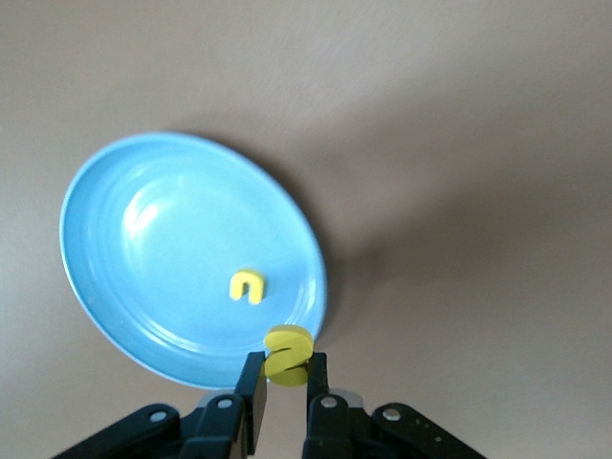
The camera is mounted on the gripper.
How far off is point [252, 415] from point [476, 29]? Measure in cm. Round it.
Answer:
Roughly 21 cm.
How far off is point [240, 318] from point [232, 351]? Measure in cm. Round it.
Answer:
Roughly 3 cm.
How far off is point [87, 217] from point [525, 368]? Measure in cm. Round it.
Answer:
Roughly 33 cm.
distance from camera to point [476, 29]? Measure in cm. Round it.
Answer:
Roughly 19 cm.
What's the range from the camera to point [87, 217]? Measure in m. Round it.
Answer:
Roughly 0.27 m.
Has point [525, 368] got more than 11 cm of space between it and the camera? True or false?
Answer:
True.
